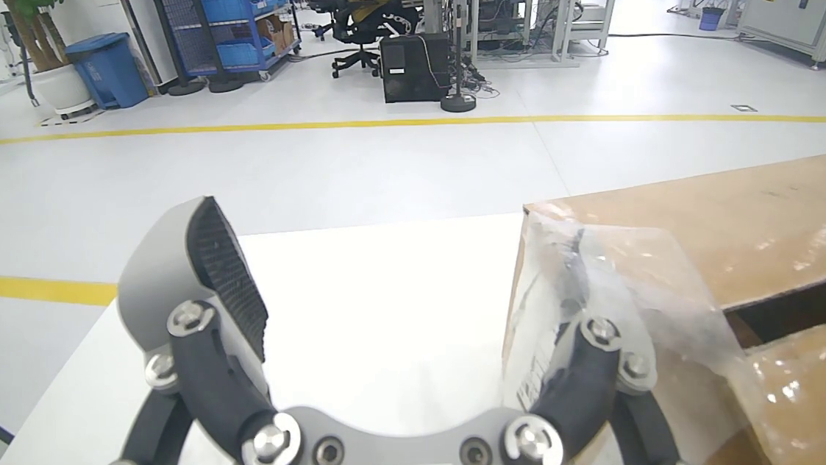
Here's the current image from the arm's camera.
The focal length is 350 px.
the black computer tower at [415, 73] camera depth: 2.6 m.
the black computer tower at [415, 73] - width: 0.5 m.
